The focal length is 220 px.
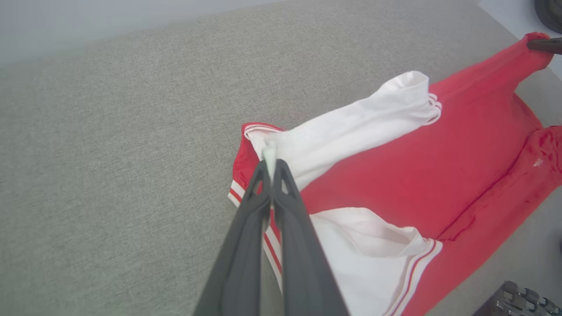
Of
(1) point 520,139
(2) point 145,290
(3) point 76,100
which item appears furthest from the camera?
(1) point 520,139

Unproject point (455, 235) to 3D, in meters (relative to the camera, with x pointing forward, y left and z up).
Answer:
(0.219, -0.183, -0.089)

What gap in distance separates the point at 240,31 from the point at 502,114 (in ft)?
1.31

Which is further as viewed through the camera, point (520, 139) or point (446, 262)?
point (520, 139)

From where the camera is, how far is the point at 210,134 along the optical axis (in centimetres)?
23.2

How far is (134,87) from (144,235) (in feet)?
0.56

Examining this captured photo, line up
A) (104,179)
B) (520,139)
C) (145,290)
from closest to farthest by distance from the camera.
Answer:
(145,290), (104,179), (520,139)

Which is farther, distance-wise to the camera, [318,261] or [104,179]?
[104,179]

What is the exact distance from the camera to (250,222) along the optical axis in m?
0.07

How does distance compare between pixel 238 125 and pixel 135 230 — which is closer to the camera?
pixel 135 230

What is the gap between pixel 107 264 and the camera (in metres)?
0.17

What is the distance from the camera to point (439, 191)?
242 mm

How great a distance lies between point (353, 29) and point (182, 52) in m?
0.27

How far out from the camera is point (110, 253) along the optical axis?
6.94 inches

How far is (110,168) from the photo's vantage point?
0.674 ft

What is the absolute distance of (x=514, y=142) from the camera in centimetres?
28.2

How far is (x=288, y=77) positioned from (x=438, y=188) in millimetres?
223

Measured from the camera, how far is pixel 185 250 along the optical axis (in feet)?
0.61

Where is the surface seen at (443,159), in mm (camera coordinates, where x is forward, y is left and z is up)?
(259, -198, -11)

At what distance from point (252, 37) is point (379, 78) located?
0.19 meters

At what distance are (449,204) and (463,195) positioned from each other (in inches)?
0.98

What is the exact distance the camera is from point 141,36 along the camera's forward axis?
30.1 cm

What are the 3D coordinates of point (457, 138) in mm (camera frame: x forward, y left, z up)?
(275, -230, 16)
